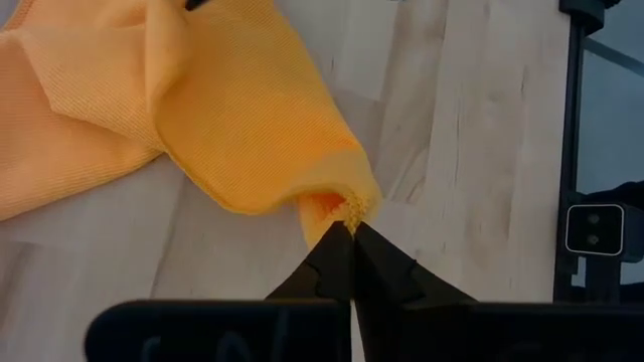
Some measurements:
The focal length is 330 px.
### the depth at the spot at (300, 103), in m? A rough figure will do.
0.21 m.

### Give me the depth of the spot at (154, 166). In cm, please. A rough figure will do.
21 cm.

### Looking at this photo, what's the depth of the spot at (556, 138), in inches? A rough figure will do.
13 in.

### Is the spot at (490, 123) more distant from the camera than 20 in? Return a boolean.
False

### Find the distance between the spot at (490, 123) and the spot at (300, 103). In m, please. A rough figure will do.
0.19 m.

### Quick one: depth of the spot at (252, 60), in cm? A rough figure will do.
21 cm.

